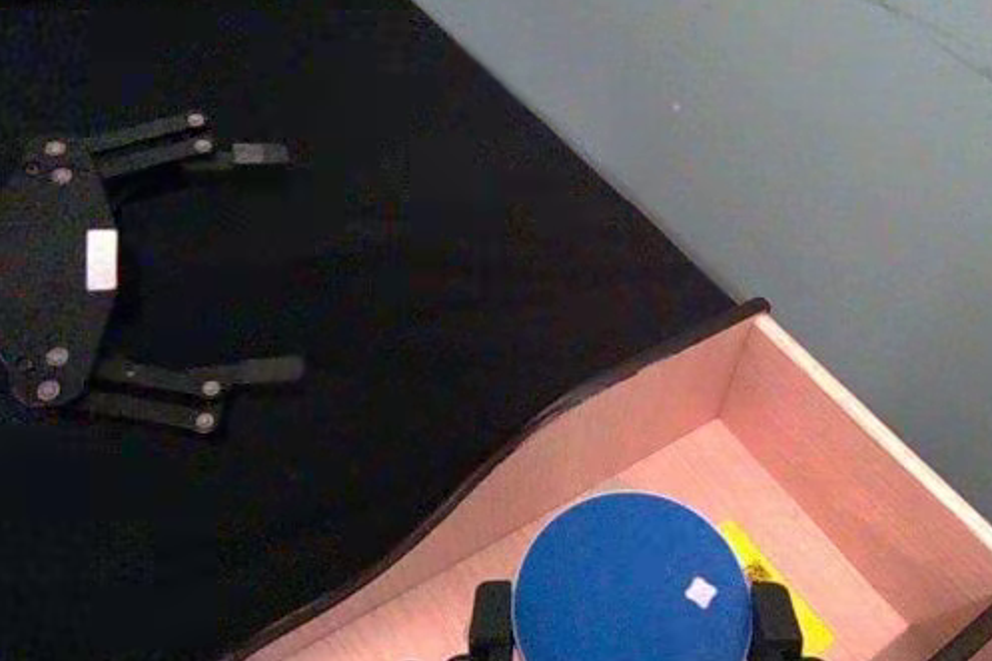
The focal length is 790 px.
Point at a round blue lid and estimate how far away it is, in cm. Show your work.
Location: (629, 596)
Edge pixels: (513, 611), (749, 611)
Apparent span = 749 − 513 = 236 px
True span ≈ 4.7 cm
Depth = focal length × true span ÷ apparent span = 790 × 4.7 ÷ 236 = 15.7 cm
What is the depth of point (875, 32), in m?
0.308
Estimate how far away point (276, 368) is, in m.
0.242
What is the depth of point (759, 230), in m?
0.414
